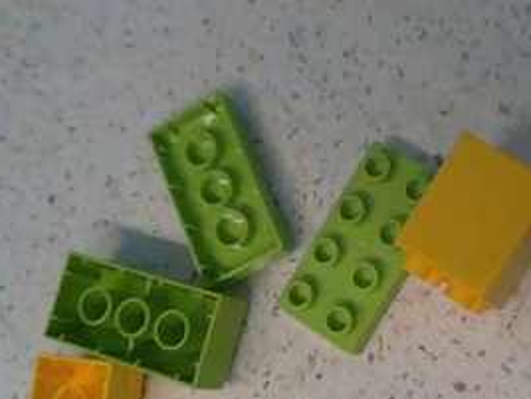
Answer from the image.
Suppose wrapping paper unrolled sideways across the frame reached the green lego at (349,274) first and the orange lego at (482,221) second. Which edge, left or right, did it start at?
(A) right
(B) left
B
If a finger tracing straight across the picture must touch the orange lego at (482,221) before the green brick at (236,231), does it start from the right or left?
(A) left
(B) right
B
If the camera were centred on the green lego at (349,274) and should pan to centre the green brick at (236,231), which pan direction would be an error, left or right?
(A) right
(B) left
A
